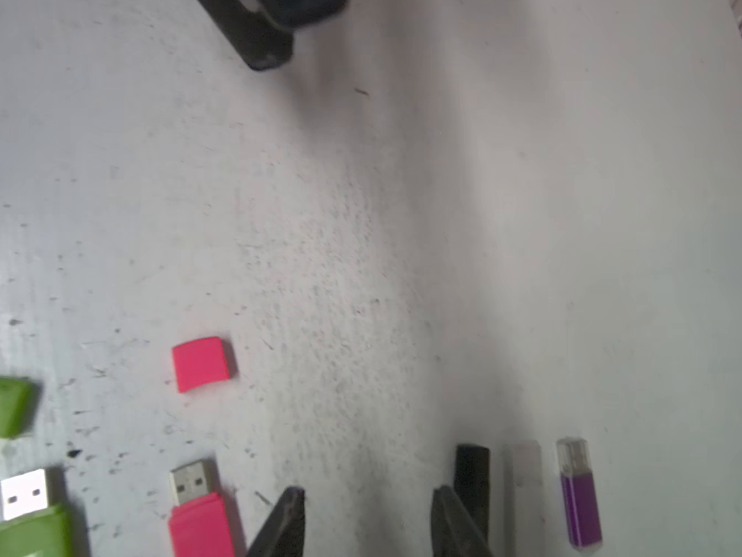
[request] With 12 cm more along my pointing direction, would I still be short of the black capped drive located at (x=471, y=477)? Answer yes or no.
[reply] No
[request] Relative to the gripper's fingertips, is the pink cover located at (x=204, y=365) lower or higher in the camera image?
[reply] Higher
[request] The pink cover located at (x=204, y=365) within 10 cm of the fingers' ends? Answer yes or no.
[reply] Yes
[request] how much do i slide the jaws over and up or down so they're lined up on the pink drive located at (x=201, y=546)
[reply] Left 6.0 cm; down 4.5 cm
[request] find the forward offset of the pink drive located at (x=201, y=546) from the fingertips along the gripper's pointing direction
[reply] Approximately 1.8 cm
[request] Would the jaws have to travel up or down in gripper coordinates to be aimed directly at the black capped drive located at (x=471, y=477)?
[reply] Down
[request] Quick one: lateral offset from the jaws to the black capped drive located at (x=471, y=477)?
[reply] Right 4.7 cm
